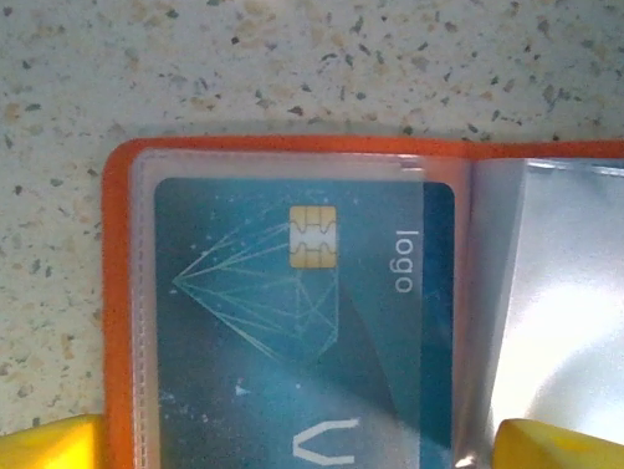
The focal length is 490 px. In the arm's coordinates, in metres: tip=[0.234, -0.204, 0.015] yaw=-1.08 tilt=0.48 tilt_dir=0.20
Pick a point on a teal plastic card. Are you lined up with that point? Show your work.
Teal plastic card: pixel (271, 342)
Where the gripper would land: (302, 444)
Error right in the image ≈ -0.006 m
Error up in the image ≈ 0.020 m
Image right, in the arm's axes = (cos(yaw), sin(yaw)) = (cos(-1.08), sin(-1.08)) = (0.471, -0.882)
Image up, in the arm's axes = (-sin(yaw), cos(yaw)) = (0.882, 0.471)
Move = error right * image right + error up * image up = -0.006 * (0.471, -0.882) + 0.020 * (0.882, 0.471) = (0.015, 0.015) m
Goal = tip + move = (0.234, -0.204) + (0.015, 0.015) = (0.249, -0.189) m
Length of the move = sqrt(0.015^2 + 0.015^2) = 0.021 m
Lined up (within 0.02 m)? 0.021 >= 0.02, so no
